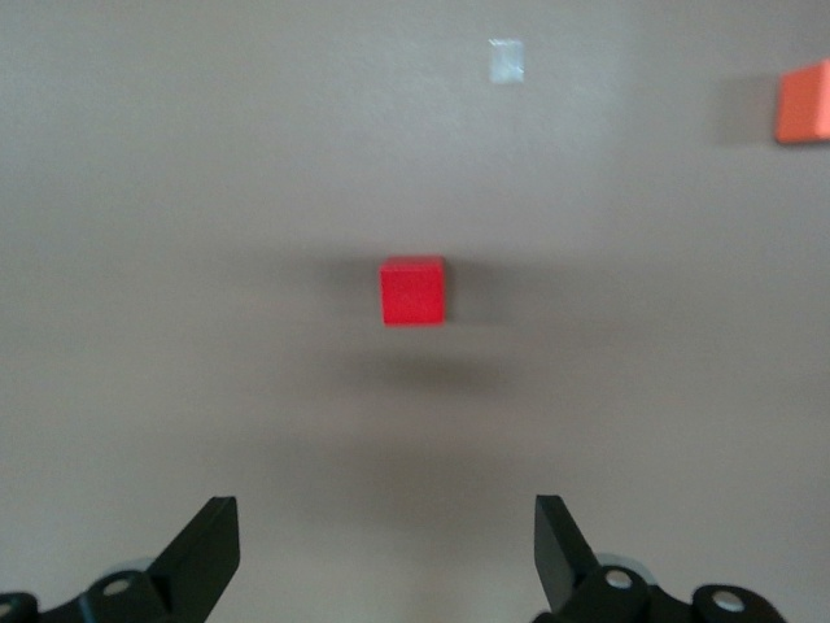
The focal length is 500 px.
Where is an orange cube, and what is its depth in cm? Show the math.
Position in the image: (807, 101)
Edges: (801, 68), (801, 143)
Size in pixels = 143 - 68 = 75 px
Actual size ≈ 5.3 cm
Depth = focal length * actual size / size in pixels = 500 * 5.3 / 75 = 35.3 cm
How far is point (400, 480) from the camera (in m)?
0.50
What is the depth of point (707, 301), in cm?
42.8
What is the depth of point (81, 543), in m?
0.55
